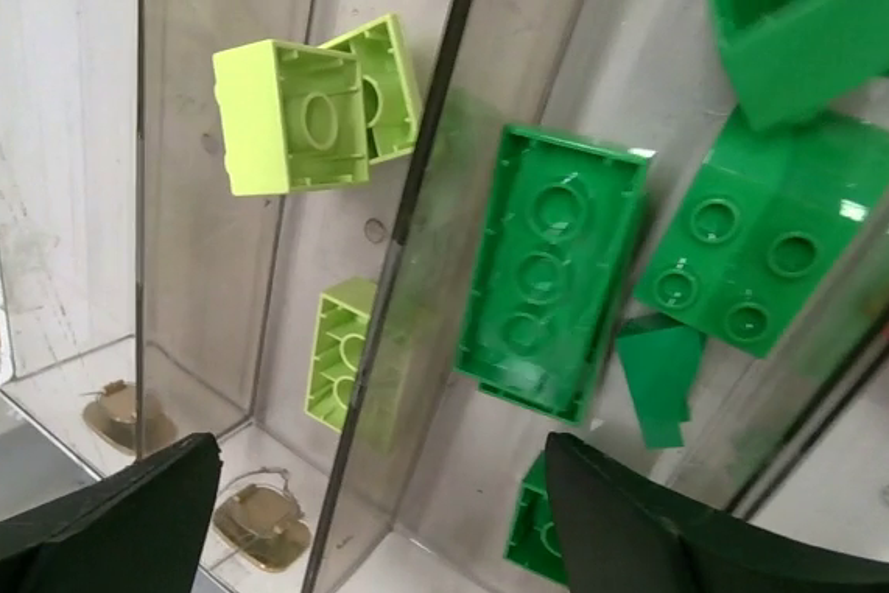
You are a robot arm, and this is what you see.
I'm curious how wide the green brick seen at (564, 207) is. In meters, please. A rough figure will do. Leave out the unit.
0.04
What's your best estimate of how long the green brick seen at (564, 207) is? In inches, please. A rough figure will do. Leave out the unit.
3
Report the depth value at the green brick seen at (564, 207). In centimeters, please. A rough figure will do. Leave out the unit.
14
